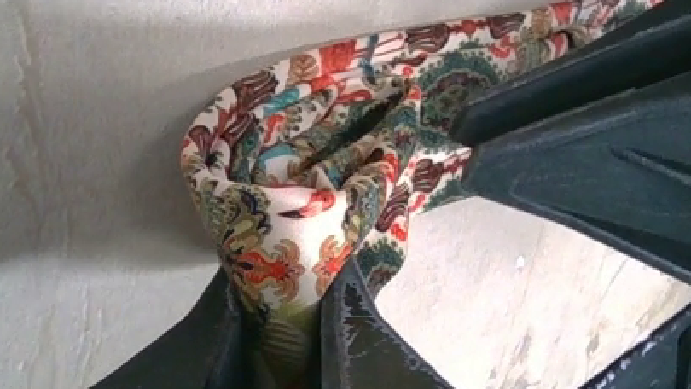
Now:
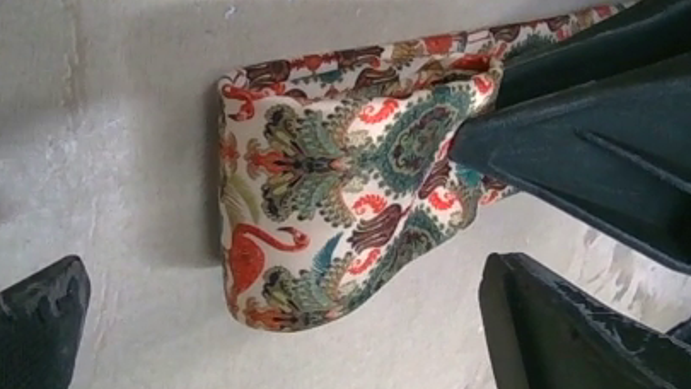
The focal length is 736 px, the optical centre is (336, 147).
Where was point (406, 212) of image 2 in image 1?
moved
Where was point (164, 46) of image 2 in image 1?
[130, 38]
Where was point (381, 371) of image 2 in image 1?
hidden
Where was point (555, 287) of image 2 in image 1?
on the gripper
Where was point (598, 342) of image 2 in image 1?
on the gripper
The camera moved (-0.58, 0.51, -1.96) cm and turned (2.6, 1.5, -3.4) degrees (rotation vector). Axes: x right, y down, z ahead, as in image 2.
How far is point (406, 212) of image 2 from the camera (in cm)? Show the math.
In image 1: it moved, so can't triangulate
Depth ~ 19.9 cm
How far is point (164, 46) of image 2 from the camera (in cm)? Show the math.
In image 1: (130, 38)
Lens distortion: small
With the camera's turn undone = (130, 38) rotated by (-2.6, -1.5, 3.4) degrees = (116, 59)
Disparity in x = 116 - 164 = -48 px
Pixels from centre = 116 - 336 = -220 px
Depth = (focal length * move right - pixels from centre * move ahead) / disparity = (736 * (-0.58) - (-220) * (-1.96)) / (-48) = (-426.88 - 431.2) / (-48) = -858.08 / (-48) = 17.9 cm
